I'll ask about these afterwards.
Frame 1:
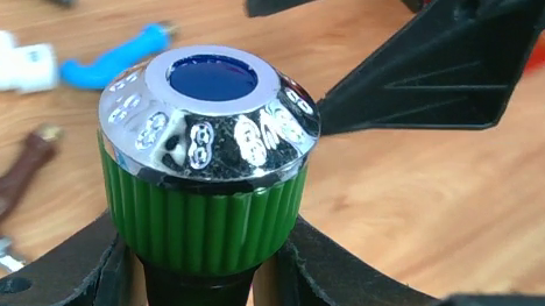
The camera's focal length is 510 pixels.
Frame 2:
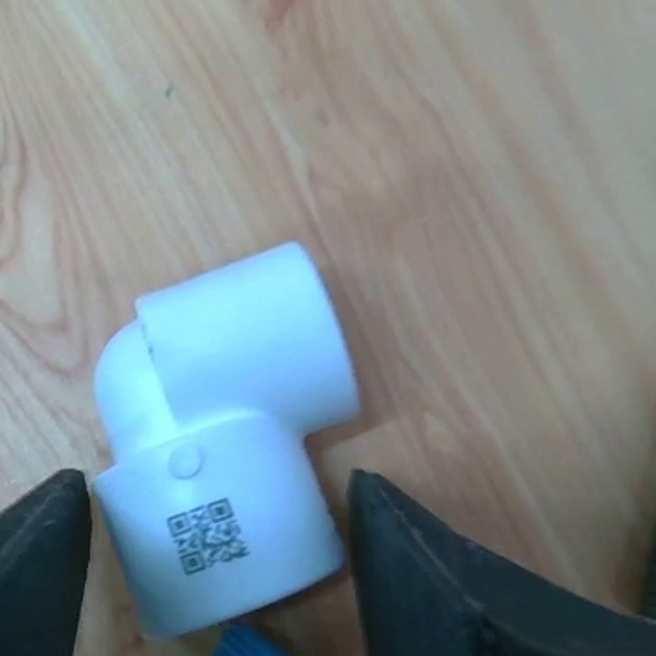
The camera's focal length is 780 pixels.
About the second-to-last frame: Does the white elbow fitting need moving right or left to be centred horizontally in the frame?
Right.
